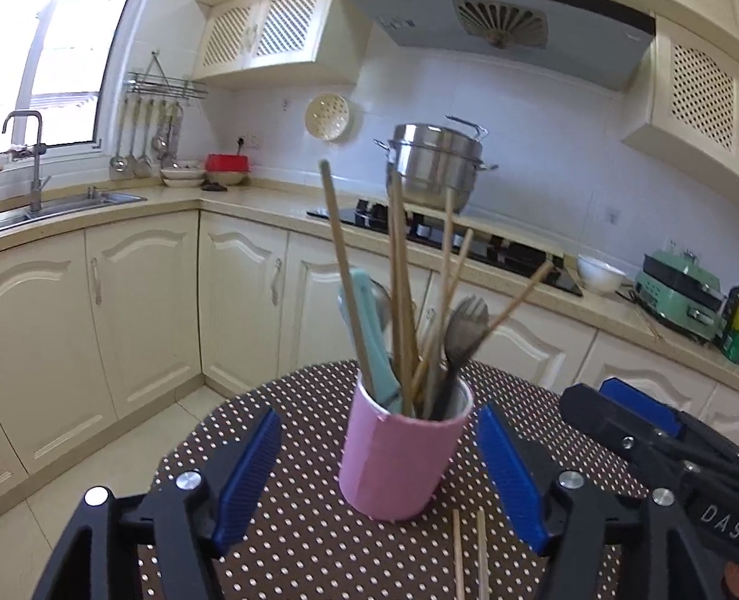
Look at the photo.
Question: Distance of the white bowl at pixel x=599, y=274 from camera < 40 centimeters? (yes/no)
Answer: No.

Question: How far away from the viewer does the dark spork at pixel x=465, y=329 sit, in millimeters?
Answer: Approx. 219 millimeters.

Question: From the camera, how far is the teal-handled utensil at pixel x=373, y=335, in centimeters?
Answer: Approx. 21.8 centimeters.

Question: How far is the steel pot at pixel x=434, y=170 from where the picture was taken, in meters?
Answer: Approx. 0.871 meters.

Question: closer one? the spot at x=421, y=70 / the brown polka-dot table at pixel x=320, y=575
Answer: The brown polka-dot table at pixel x=320, y=575.

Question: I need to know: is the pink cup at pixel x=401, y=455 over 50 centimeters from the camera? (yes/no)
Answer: No.

